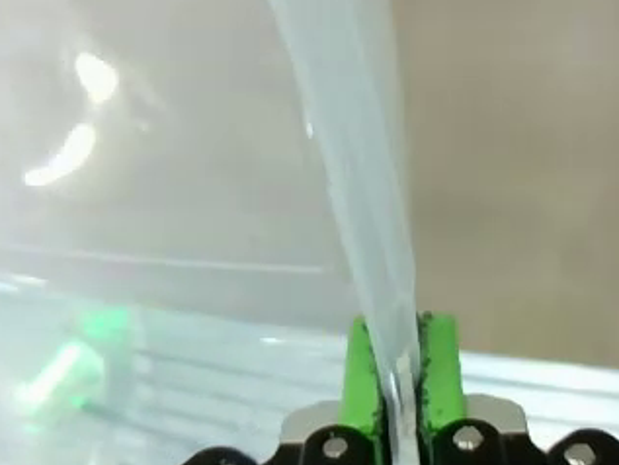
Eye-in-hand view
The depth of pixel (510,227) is 30.4 centimetres.
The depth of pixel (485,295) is 32.1 centimetres.
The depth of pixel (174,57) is 31.6 centimetres.
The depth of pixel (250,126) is 31.9 centimetres.
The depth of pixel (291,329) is 36.0 centimetres.
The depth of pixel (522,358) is 32.8 centimetres.
